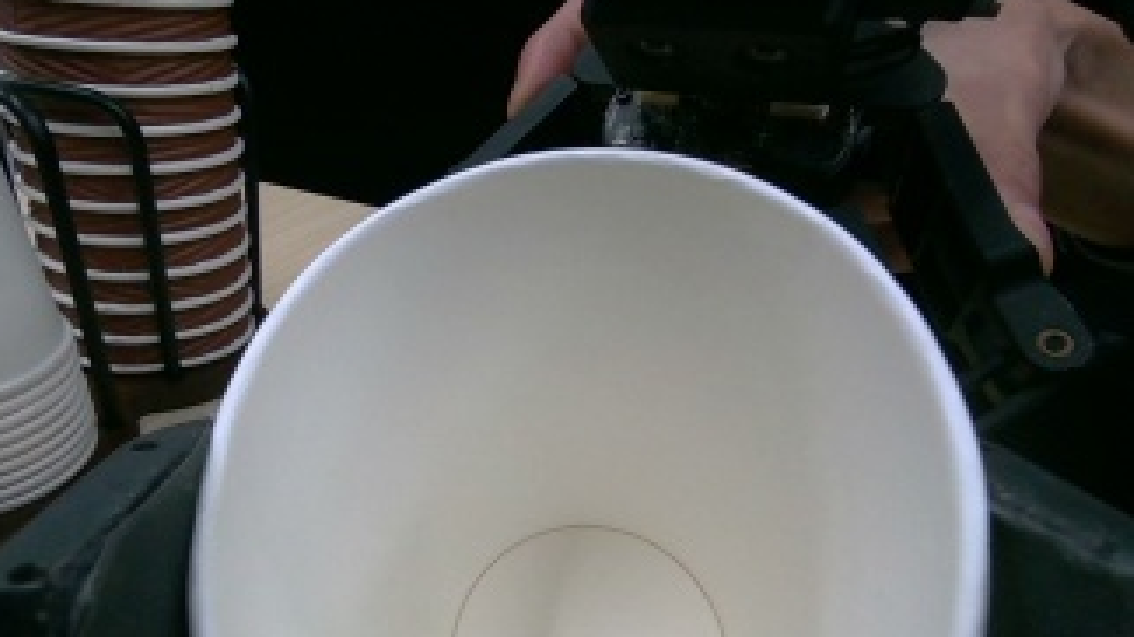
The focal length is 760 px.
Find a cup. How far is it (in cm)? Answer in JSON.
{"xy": [586, 505], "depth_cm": 12.7}
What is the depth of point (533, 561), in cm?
12.8
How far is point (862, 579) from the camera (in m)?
0.079
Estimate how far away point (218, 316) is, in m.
0.329
